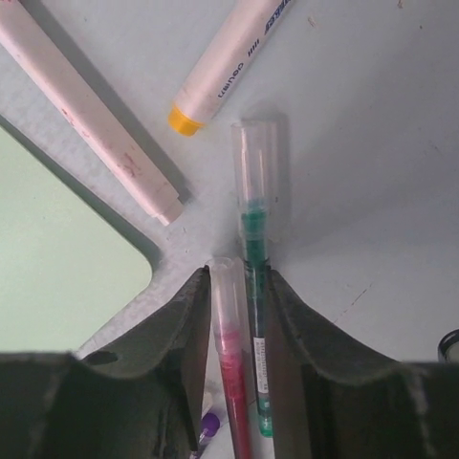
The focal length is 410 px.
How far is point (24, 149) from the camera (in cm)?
14.5
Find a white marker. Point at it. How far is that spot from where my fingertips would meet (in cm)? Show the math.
Where the fingertips would meet: pixel (236, 276), depth ≈ 14.9 cm
White marker: pixel (103, 128), depth ≈ 13.2 cm
Ahead = object depth - fingertip depth = 13.2 - 14.9 = -1.7 cm
Right of the fingertips ≈ -4.2 cm
Down from the fingertips ≈ -4.9 cm
Straight-line distance = √(ahead² + right² + down²) = √((-1.7)² + (-4.2)² + (-4.9)²) = 6.7 cm
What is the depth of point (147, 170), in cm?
13.9
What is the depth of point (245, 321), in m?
0.168
